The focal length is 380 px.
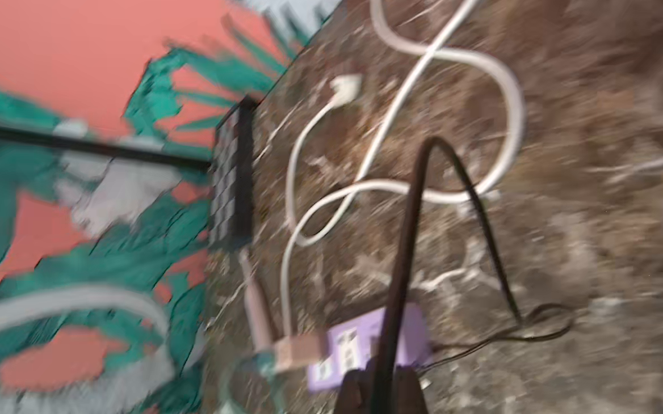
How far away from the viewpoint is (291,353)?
0.385 meters

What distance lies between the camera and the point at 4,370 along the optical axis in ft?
2.404

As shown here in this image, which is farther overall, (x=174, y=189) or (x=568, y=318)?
(x=174, y=189)

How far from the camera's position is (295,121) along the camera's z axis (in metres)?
0.595

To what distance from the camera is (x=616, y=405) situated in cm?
21.2

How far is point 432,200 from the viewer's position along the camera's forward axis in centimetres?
33.6

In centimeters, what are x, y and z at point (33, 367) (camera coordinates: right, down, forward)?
(-50.9, 25.3, 75.3)

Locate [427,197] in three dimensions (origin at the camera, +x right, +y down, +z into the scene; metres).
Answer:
(0.089, -0.008, 0.341)

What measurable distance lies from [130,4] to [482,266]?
58.1cm

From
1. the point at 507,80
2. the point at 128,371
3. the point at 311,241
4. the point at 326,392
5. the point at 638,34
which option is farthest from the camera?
the point at 128,371

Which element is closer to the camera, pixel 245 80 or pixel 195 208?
pixel 245 80

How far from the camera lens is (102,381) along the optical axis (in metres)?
0.798

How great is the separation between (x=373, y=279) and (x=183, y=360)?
24.91 inches

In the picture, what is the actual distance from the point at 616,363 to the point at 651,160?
0.112 meters

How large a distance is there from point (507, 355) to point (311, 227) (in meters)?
0.302

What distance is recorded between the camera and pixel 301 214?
0.550m

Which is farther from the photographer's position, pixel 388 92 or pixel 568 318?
pixel 388 92

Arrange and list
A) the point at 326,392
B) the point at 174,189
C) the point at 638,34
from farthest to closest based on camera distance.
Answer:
the point at 174,189 → the point at 326,392 → the point at 638,34

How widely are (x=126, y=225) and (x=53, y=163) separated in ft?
0.594

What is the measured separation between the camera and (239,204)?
69.2 cm

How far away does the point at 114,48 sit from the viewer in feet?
2.100

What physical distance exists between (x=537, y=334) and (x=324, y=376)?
0.747 feet

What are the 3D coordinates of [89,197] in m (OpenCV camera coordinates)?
(-0.501, -0.024, 0.865)
